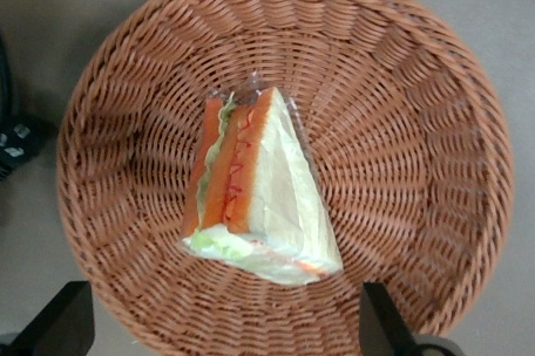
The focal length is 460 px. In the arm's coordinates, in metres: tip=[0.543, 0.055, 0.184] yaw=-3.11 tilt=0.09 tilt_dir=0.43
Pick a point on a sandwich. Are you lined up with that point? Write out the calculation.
Sandwich: at (256, 214)
Spot straight below the gripper: (245, 235)
Offset right in the image ≈ 0.004 m
Offset up in the image ≈ 0.008 m
Image right, in the arm's axes = (cos(yaw), sin(yaw)) = (cos(-3.11), sin(-3.11)) = (-1.000, -0.032)
Image up, in the arm's axes = (-sin(yaw), cos(yaw)) = (0.032, -1.000)
Move = offset right · image right + offset up · image up = 0.004 · (-1.000, -0.032) + 0.008 · (0.032, -1.000) = (-0.004, -0.008) m
Goal = tip + move = (0.543, 0.055) + (-0.004, -0.008) = (0.539, 0.047) m
Length of the move = √((-0.004)² + (-0.008)²) = 0.009 m
Lined up (within 0.02 m)? 0.009 < 0.02, so yes
